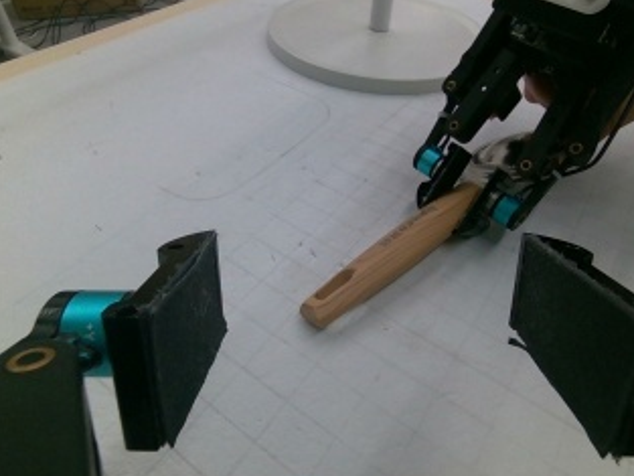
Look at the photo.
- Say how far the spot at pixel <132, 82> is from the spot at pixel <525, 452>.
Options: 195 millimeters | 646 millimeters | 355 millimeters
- 355 millimeters
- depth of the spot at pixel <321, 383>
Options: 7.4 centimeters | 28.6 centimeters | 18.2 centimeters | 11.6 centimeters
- 18.2 centimeters
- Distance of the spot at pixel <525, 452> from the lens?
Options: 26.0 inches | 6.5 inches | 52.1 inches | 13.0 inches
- 6.5 inches
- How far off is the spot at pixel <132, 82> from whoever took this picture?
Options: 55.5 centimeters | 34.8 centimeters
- 34.8 centimeters
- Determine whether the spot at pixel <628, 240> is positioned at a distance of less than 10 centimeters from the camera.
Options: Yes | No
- No
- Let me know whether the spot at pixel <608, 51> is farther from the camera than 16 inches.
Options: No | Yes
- No
